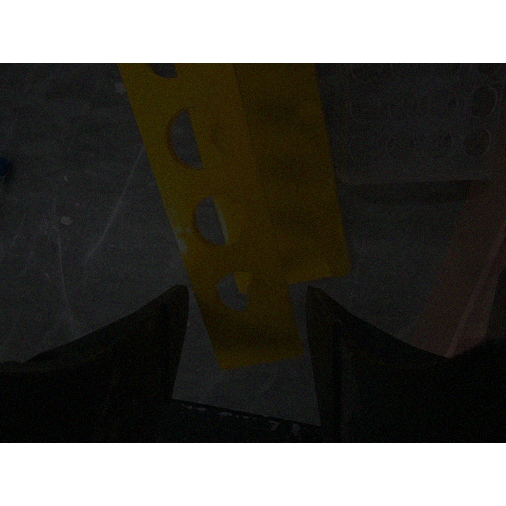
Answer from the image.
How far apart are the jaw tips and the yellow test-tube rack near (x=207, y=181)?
5.2 centimetres.
